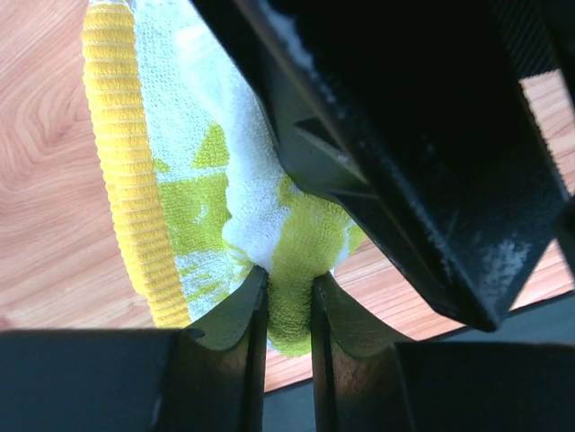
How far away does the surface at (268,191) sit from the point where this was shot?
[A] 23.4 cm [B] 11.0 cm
[B] 11.0 cm
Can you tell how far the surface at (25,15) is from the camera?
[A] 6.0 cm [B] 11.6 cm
[B] 11.6 cm
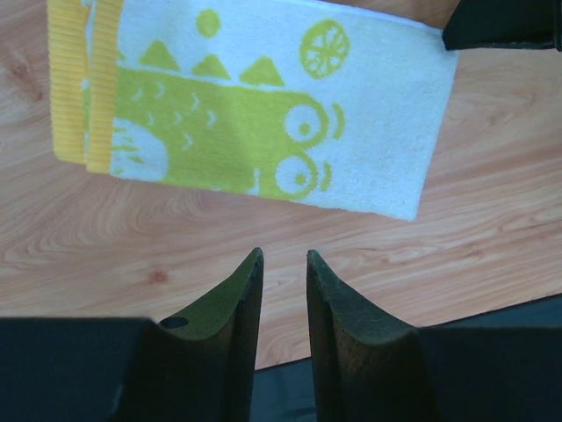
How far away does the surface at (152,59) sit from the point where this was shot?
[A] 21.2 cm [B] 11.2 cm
[A] 21.2 cm
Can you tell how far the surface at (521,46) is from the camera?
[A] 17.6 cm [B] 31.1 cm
[A] 17.6 cm
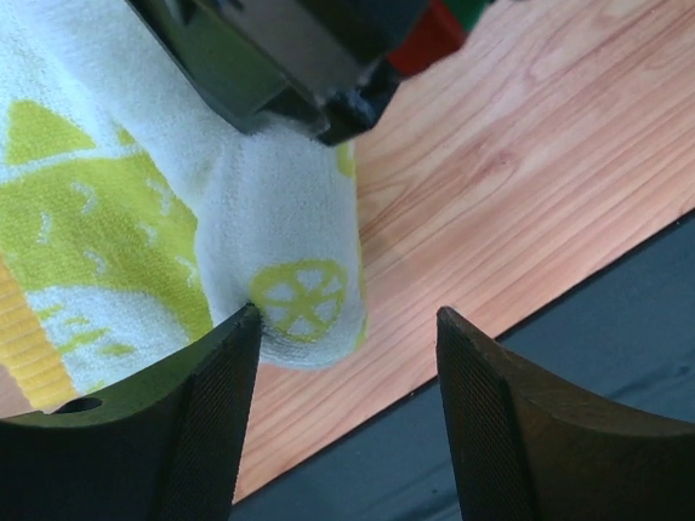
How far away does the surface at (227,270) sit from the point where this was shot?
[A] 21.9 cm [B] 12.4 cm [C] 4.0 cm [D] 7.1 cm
[B] 12.4 cm
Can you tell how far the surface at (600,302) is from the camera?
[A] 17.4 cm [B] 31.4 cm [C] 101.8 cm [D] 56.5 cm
[A] 17.4 cm
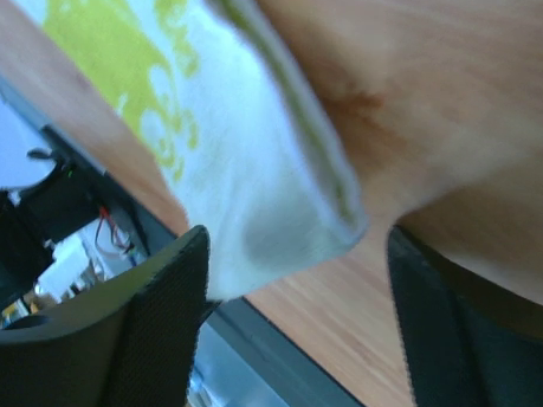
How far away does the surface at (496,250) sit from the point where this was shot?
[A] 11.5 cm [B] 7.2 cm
[A] 11.5 cm
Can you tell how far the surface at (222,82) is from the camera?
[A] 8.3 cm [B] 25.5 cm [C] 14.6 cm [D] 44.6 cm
[C] 14.6 cm
